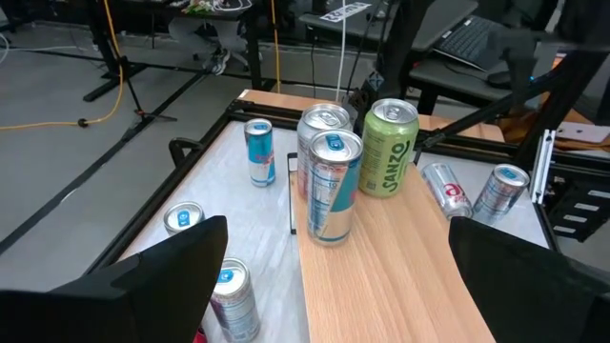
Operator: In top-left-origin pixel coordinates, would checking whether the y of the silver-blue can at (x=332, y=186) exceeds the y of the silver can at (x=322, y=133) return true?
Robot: yes
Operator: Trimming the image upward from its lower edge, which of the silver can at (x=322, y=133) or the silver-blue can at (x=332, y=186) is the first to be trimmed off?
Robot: the silver-blue can
